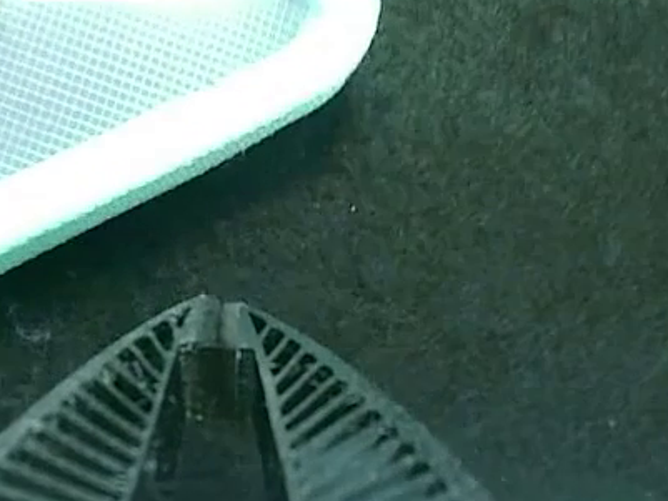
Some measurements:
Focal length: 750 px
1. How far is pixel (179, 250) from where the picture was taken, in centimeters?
17.1 cm
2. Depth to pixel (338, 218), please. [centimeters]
17.7 cm
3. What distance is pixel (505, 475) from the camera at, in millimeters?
174 mm
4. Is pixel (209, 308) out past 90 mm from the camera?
Yes
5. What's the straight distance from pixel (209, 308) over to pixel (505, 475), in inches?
3.2 in
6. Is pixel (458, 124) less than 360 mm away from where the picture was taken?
Yes
